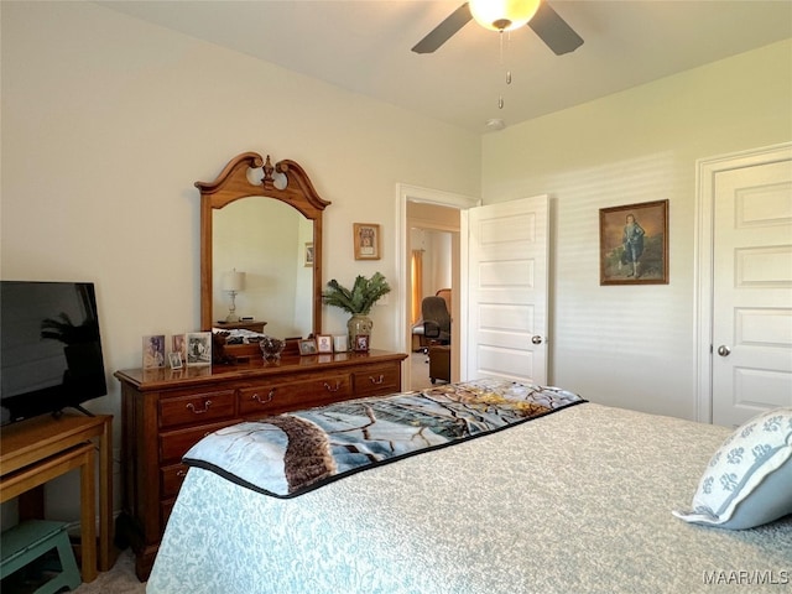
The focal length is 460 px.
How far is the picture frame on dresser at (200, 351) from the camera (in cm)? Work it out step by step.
Opposite edges: (199, 331), (198, 366)
Real span ≈ 19.2 cm
Span in the image = √((199 - 198)² + (366 - 331)²) = 35 px
Depth = focal length · real span / span in the image = 460 · 19.2 / 35 = 252.3 cm
